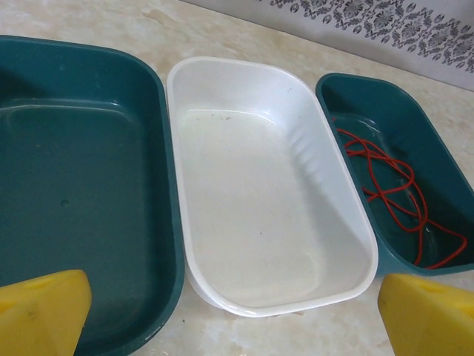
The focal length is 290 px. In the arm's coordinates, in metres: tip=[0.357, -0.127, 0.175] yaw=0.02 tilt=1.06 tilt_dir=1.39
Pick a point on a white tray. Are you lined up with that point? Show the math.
White tray: at (280, 239)
Going straight down, the gripper lands at: (161, 332)
Gap right in the image ≈ 0.104 m
Gap up in the image ≈ 0.086 m
Image right, in the arm's axes = (cos(yaw), sin(yaw)) = (cos(0.02), sin(0.02)) = (1.000, 0.020)
Image up, in the arm's axes = (-sin(yaw), cos(yaw)) = (-0.020, 1.000)
Move = gap right × image right + gap up × image up = 0.104 × (1.000, 0.020) + 0.086 × (-0.020, 1.000) = (0.102, 0.088) m
Goal = tip + move = (0.357, -0.127) + (0.102, 0.088) = (0.459, -0.039) m
Length of the move = √(0.102² + 0.088²) = 0.135 m
Lined up (within 0.02 m)? 0.135 ≥ 0.02, so no
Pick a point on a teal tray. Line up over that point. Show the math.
Teal tray: at (367, 107)
Going straight down, the gripper lands at: (161, 332)
Gap right in the image ≈ 0.241 m
Gap up in the image ≈ 0.286 m
Image right, in the arm's axes = (cos(yaw), sin(yaw)) = (cos(0.02), sin(0.02)) = (1.000, 0.020)
Image up, in the arm's axes = (-sin(yaw), cos(yaw)) = (-0.020, 1.000)
Move = gap right × image right + gap up × image up = 0.241 × (1.000, 0.020) + 0.286 × (-0.020, 1.000) = (0.235, 0.291) m
Goal = tip + move = (0.357, -0.127) + (0.235, 0.291) = (0.592, 0.164) m
Length of the move = √(0.235² + 0.291²) = 0.374 m
Lined up before moving (within 0.02 m)? 0.374 ≥ 0.02, so no
